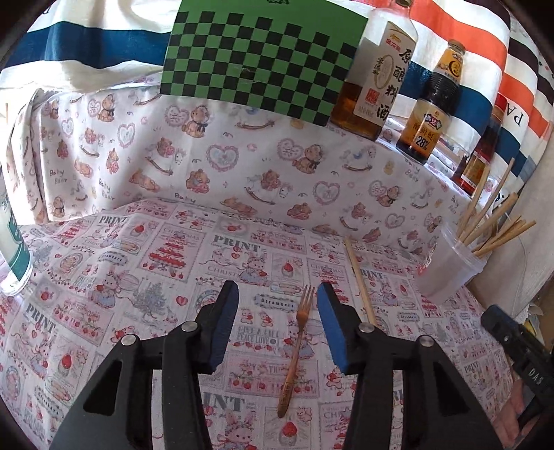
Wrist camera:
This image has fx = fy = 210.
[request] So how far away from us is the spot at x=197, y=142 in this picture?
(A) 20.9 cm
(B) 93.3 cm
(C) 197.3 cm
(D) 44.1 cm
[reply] A
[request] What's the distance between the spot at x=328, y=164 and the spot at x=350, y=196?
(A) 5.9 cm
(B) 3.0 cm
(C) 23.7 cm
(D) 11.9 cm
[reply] A
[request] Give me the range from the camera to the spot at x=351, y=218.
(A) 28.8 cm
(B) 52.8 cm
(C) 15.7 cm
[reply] A
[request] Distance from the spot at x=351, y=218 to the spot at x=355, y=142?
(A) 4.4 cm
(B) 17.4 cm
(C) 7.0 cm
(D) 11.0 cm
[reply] D
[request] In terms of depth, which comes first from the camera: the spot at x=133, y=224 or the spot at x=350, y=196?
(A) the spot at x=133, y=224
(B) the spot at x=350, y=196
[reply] A
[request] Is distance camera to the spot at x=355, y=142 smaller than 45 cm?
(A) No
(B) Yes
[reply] B
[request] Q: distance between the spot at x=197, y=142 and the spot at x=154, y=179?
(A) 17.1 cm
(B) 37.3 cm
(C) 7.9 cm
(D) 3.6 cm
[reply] C
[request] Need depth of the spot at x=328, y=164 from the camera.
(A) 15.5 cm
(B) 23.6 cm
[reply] B
